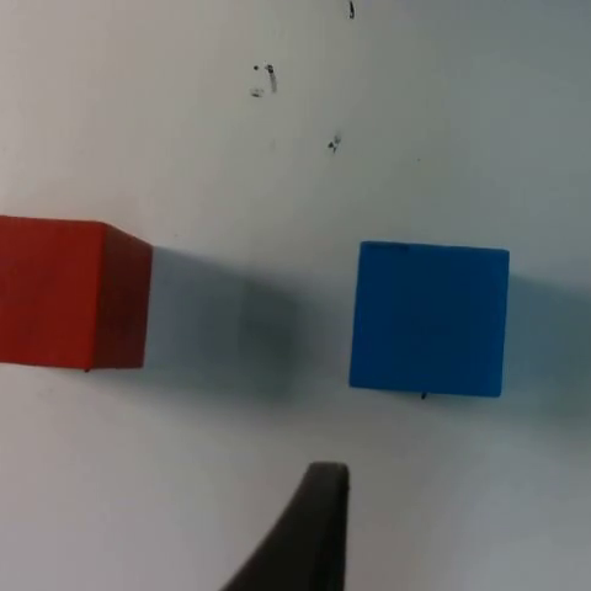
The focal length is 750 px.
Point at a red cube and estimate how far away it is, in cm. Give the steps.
Pixel: (58, 292)
Edges: (57, 367), (66, 219)
Span in the image = √((66 − 57)² + (367 − 219)²) = 148 px
Physical span ≈ 4.9 cm
Depth = focal length × physical span ÷ span in the image = 750 × 4.9 ÷ 148 = 24.8 cm
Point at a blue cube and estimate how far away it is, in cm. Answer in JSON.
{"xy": [430, 318], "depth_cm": 24.6}
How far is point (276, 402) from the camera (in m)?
0.297
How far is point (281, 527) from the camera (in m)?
0.092
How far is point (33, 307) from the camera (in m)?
0.249
